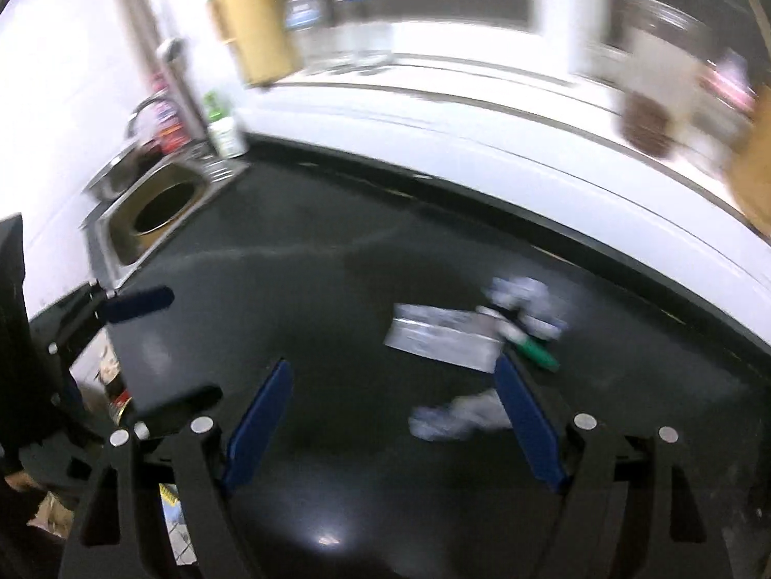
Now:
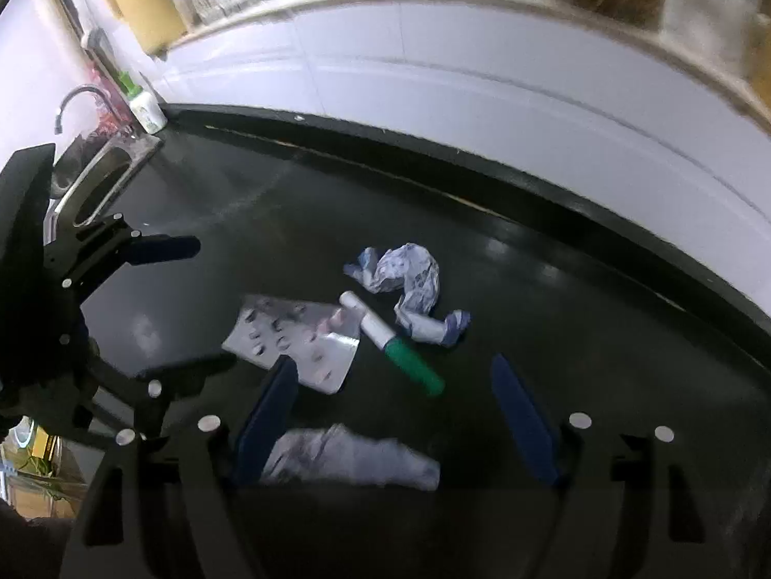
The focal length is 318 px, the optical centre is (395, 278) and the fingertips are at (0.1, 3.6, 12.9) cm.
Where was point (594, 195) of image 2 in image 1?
[637, 255]
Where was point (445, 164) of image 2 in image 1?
[548, 231]
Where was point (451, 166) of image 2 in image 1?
[551, 232]
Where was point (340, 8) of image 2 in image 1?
[490, 110]
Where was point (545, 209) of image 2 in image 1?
[605, 262]
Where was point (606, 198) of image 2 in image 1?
[647, 259]
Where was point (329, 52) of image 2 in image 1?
[470, 137]
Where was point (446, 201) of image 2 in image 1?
[538, 254]
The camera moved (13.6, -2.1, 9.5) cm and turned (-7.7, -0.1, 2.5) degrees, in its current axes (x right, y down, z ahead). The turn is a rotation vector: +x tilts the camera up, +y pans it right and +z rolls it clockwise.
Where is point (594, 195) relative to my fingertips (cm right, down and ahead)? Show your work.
Same point in image 1: (637, 255)
Lens distortion: too large to triangulate
Depth ≈ 19.9 cm
Right of the camera ≈ 14.9 cm
Down from the camera ≈ -6.2 cm
From the fingertips = (right, down, depth) − fingertips = (14.9, -6.2, 19.9) − (0.1, 3.6, 12.9) = (14.8, -9.8, 7.0) cm
Between the fingers? no
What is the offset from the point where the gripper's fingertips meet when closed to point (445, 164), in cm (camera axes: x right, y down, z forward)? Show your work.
Same point in image 1: (548, 231)
Lens distortion: too large to triangulate
Depth ≈ 24.9 cm
Right of the camera ≈ 4.1 cm
Down from the camera ≈ -9.4 cm
From the fingertips = (right, down, depth) − fingertips = (4.1, -9.4, 24.9) − (0.1, 3.6, 12.9) = (4.0, -13.0, 12.0) cm
Between the fingers? no
